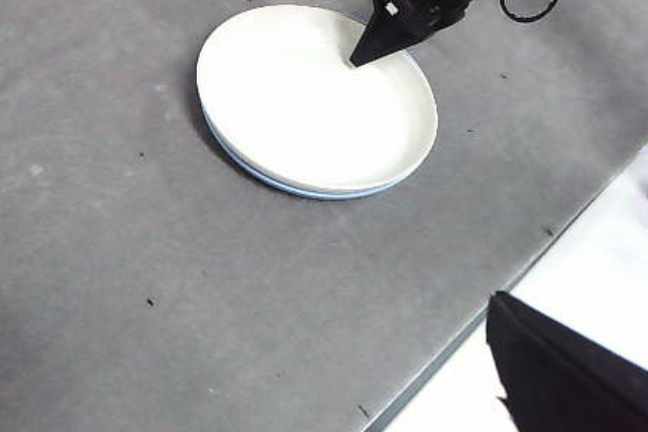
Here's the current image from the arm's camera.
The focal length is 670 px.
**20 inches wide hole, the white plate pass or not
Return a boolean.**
True

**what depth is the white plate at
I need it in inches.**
21.7

